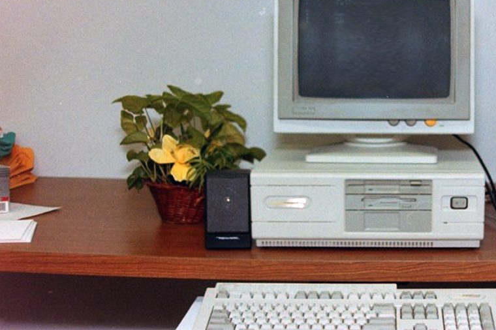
* **distance camera to the desktop computer case:** 222 centimeters
* **range the crt monitor at x=374, y=60 to pixel x=401, y=256:** 39 centimeters
* **sensor-to-wicker plant basket distance:** 237 centimeters
* **distance camera to the crt monitor:** 233 centimeters
